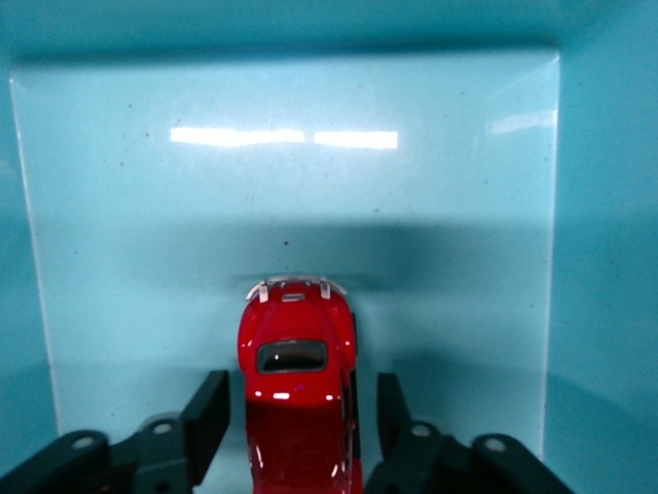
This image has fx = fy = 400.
distance gripper fingertips→the toy at (298, 334)?
A. 2.6 centimetres B. 4.1 centimetres C. 6.4 centimetres D. 1.7 centimetres
B

